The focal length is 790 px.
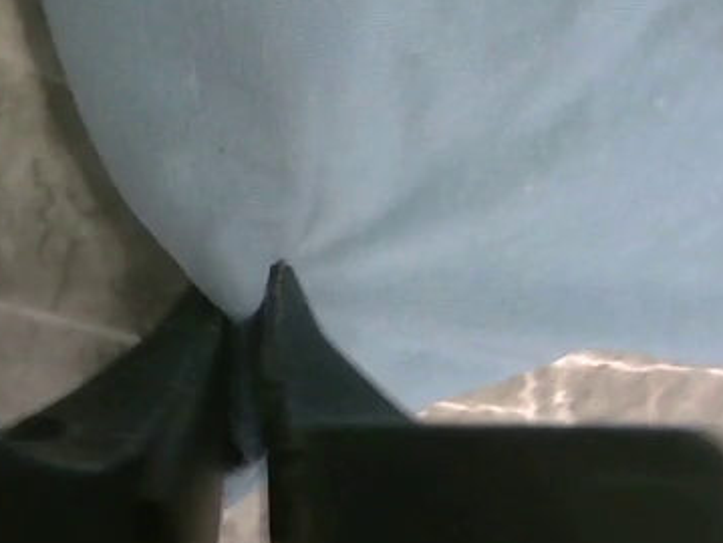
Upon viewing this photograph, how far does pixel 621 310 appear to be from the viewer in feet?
0.726

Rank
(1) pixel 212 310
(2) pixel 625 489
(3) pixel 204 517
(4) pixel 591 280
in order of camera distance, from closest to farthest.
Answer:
1. (2) pixel 625 489
2. (3) pixel 204 517
3. (1) pixel 212 310
4. (4) pixel 591 280

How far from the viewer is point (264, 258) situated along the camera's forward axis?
143 mm

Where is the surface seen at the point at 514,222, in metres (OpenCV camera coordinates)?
(0.033, -0.011, 0.177)

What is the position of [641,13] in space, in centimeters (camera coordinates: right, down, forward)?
(5.6, -5.2, 16.1)

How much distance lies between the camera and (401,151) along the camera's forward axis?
0.150m

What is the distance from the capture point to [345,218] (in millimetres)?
151

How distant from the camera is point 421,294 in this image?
0.176 meters

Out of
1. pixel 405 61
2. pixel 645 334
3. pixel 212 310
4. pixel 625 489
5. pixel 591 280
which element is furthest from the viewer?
pixel 645 334

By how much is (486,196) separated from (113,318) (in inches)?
3.12

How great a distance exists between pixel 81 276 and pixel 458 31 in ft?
0.262

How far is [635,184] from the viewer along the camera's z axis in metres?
0.191

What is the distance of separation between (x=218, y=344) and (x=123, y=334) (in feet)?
0.151

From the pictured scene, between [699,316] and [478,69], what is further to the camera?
[699,316]

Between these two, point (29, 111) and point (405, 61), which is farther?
point (405, 61)

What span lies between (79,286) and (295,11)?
2.36 inches

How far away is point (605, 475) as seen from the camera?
34mm

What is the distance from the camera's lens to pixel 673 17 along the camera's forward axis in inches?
6.55

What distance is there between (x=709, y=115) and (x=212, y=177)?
4.83 inches

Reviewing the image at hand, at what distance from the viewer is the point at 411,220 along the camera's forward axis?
0.160 metres

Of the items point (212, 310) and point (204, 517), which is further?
point (212, 310)

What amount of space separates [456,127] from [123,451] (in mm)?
106

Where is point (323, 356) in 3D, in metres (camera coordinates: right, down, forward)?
(-0.005, 0.010, 0.098)
